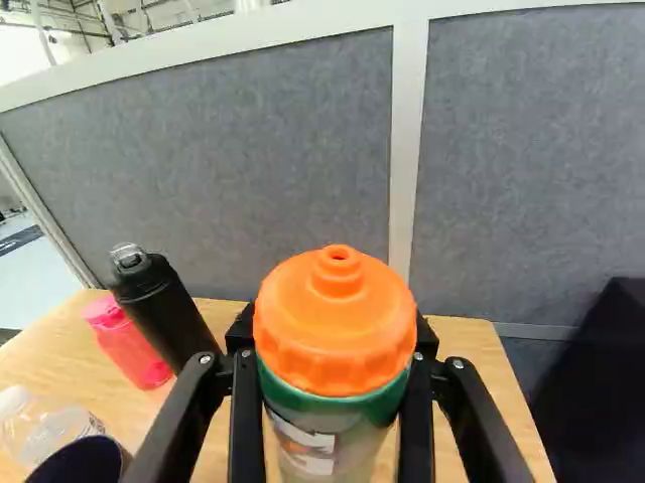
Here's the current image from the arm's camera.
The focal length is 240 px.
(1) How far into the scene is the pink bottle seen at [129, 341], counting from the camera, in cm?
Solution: 35.3
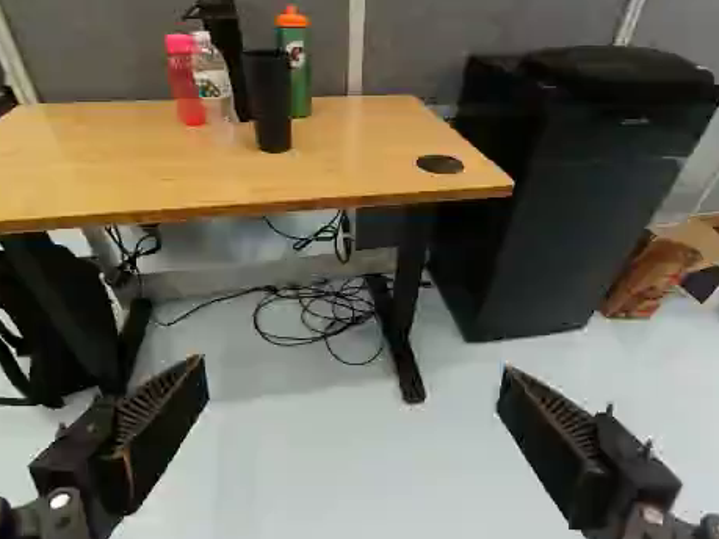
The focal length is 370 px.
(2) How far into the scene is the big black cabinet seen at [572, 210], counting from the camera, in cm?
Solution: 100.5
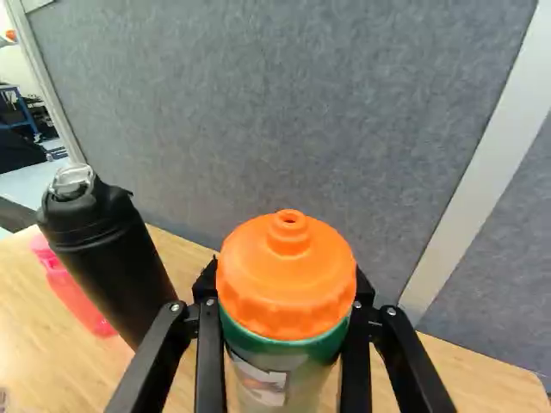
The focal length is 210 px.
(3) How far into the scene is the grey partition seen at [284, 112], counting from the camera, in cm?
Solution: 27.2
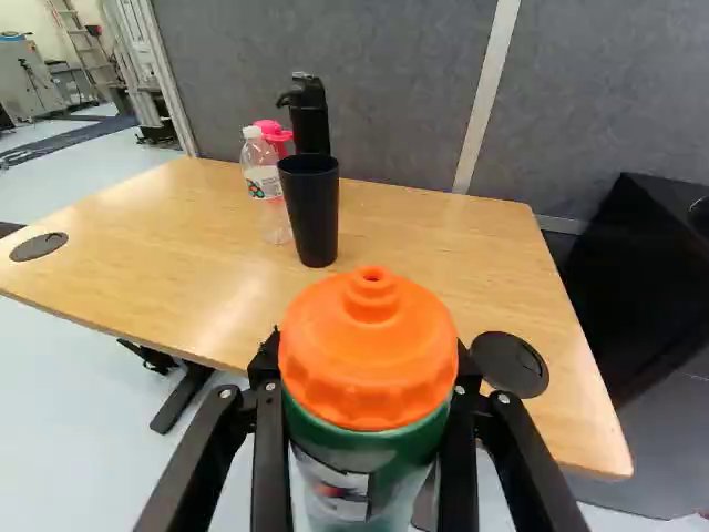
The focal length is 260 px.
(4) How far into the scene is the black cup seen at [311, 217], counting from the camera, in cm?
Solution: 39.3
